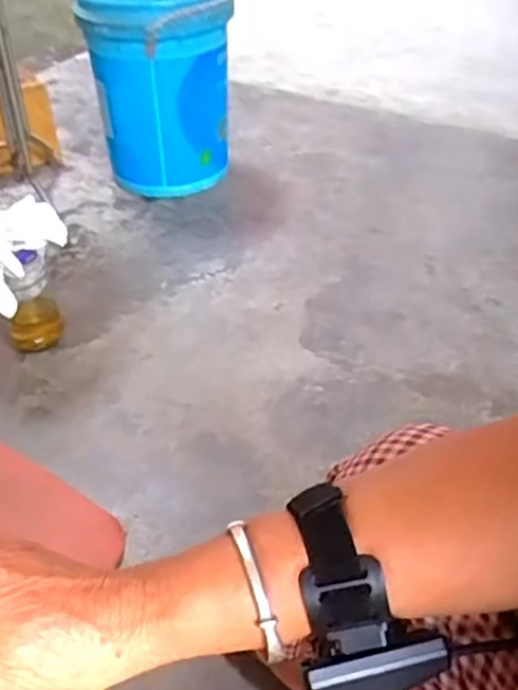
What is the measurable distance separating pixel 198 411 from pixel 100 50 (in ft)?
2.719

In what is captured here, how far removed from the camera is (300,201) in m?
1.623

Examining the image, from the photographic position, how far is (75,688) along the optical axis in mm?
266

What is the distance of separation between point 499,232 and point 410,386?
528 millimetres

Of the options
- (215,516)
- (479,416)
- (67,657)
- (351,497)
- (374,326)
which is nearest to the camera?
(67,657)

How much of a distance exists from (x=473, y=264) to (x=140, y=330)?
646 mm

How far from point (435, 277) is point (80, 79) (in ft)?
4.558

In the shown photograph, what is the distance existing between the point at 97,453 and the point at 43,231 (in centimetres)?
34.8

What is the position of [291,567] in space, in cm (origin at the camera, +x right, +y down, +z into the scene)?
(1.4, 9.6, 29.1)

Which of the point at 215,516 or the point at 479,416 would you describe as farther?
the point at 479,416

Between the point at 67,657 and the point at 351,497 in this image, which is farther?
the point at 351,497

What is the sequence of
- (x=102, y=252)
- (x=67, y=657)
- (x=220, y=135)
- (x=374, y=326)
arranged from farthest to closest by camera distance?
(x=220, y=135)
(x=102, y=252)
(x=374, y=326)
(x=67, y=657)

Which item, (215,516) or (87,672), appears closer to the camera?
(87,672)

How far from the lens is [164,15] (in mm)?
1427

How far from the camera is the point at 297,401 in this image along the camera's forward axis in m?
1.070

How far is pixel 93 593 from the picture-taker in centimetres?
28.3

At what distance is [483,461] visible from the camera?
31.1 centimetres

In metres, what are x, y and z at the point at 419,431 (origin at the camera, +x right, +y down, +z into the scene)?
(0.089, 0.049, 0.389)

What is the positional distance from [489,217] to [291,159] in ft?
1.644

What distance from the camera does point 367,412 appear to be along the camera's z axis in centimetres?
106.2

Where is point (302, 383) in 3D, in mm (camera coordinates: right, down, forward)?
(68, 66, 1112)

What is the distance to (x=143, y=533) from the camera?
2.851ft

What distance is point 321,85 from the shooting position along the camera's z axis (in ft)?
7.070
